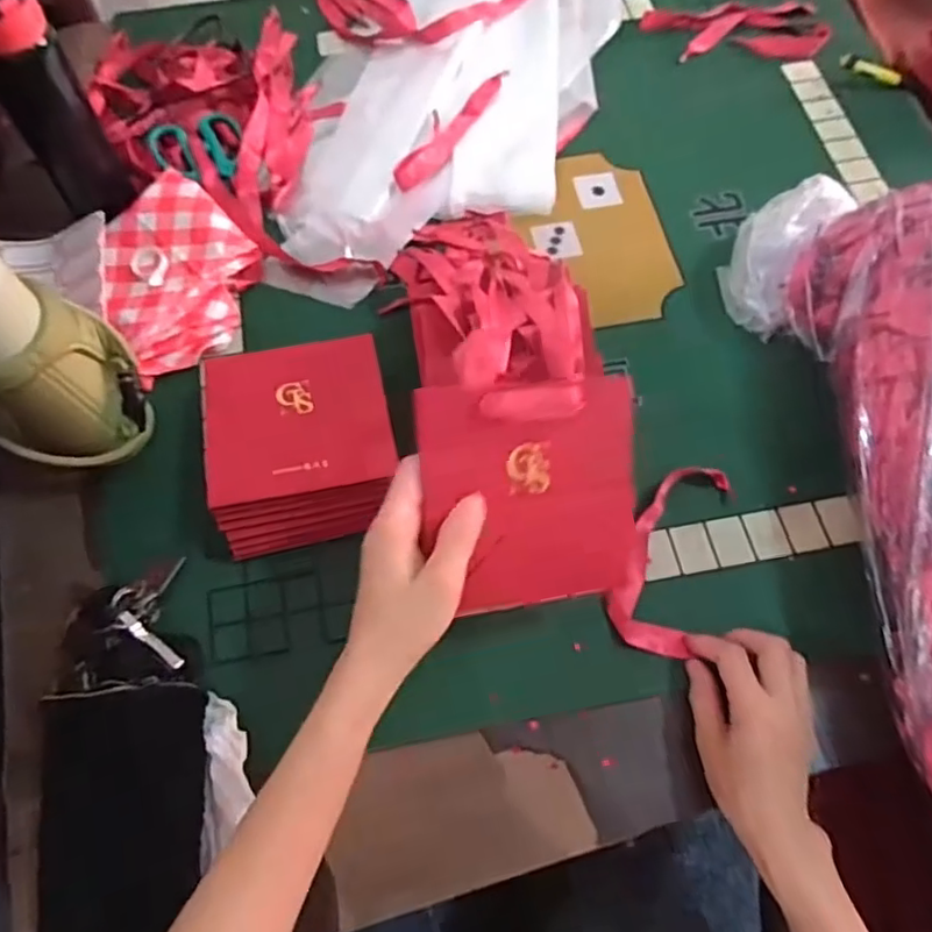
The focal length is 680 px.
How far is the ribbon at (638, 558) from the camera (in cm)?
53.3
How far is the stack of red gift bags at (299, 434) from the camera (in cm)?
55.1
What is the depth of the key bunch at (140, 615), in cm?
50.3
